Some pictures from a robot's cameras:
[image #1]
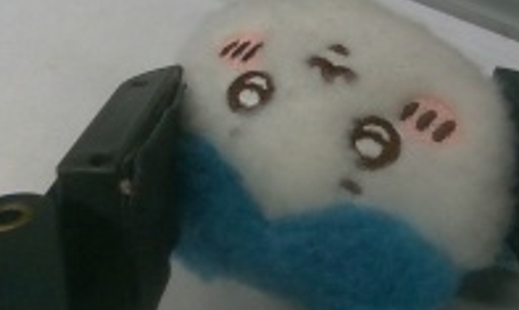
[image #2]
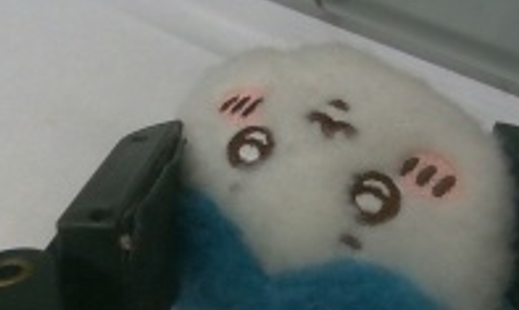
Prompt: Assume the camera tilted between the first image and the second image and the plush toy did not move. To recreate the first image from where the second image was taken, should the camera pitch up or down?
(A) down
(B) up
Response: A

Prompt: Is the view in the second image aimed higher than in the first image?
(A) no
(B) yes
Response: B

